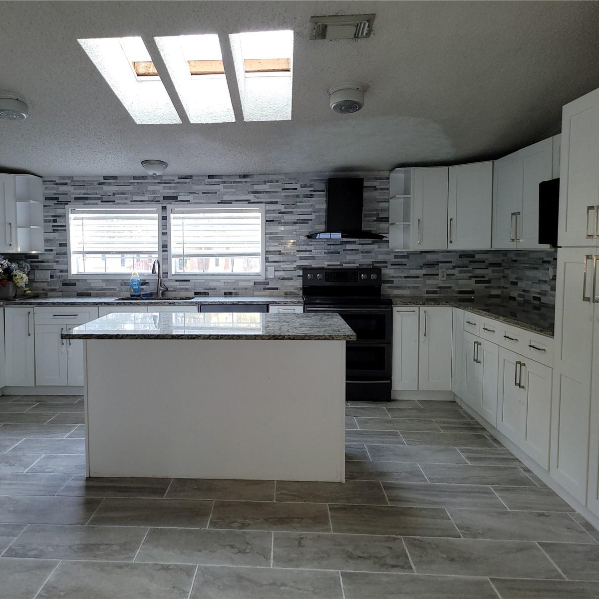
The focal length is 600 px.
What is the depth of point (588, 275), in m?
2.885
